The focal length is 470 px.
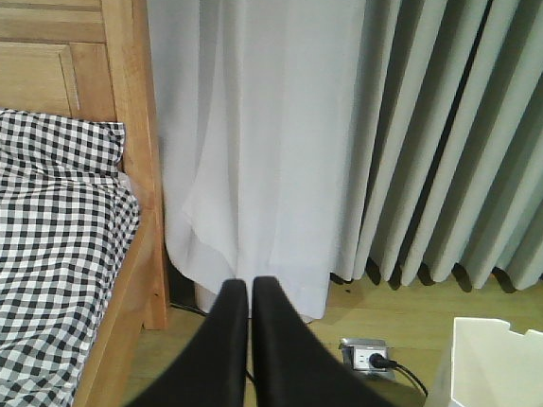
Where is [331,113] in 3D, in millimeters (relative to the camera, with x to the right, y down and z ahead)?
(127, -191, 994)

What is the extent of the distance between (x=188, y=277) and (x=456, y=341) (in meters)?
0.603

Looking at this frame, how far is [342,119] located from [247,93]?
21.6 centimetres

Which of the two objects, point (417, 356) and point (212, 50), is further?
point (417, 356)

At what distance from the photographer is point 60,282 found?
66.5 cm

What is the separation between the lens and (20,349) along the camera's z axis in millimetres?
563

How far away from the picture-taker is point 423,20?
38.80 inches

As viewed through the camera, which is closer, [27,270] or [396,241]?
[27,270]

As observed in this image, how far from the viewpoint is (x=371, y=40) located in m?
1.023

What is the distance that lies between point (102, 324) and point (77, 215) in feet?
0.587

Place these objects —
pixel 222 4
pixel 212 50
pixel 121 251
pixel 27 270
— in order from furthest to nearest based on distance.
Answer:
pixel 212 50 > pixel 222 4 > pixel 121 251 > pixel 27 270

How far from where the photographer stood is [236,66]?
902 millimetres

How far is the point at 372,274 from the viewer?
1510 millimetres

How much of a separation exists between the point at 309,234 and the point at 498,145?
514mm

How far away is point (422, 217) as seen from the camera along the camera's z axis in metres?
1.284

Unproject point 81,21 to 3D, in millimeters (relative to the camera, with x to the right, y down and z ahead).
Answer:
(-328, -316, 795)

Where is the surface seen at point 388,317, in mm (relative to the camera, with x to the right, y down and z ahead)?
(333, 326, 1376)

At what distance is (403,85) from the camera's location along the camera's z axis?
3.499 feet

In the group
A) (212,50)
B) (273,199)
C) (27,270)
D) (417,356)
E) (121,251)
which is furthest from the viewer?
(417,356)

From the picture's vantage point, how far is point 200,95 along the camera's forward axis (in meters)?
1.003

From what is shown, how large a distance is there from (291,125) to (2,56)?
0.570 m

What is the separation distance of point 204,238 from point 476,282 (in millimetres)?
845

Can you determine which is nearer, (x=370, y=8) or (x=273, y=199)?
(x=370, y=8)
